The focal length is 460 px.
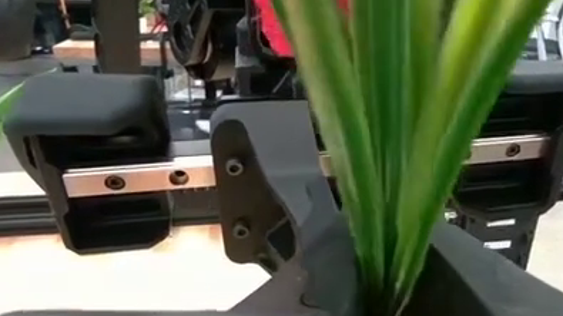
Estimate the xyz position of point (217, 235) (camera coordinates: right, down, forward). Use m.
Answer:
(-0.080, 0.099, 0.612)

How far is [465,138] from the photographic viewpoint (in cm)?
7.2

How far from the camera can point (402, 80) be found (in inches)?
2.79

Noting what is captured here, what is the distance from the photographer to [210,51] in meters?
0.267

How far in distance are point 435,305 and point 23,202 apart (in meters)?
0.699

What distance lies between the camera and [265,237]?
0.152 meters

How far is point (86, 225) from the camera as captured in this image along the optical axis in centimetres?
16.6

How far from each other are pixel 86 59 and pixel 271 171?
183.3 centimetres

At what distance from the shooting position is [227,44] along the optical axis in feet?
0.859

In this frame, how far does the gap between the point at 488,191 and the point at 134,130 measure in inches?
5.20

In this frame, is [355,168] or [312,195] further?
[312,195]

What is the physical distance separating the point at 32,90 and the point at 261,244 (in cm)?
8.3

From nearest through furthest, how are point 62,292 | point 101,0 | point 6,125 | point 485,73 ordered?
point 485,73, point 6,125, point 101,0, point 62,292

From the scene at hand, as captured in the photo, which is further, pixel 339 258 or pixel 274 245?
pixel 274 245

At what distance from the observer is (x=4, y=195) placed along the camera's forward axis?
708 millimetres

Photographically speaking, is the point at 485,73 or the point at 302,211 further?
the point at 302,211

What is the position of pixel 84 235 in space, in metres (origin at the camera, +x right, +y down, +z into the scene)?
(-0.065, 0.026, 0.166)

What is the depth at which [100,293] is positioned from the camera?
1.700 ft

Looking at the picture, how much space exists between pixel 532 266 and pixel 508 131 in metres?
2.024

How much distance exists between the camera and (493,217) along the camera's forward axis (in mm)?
174

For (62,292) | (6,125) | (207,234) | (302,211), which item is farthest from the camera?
(207,234)

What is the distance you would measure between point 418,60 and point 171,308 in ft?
1.558

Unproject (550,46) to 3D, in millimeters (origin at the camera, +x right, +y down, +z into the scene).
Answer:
(2194, -914, 3471)
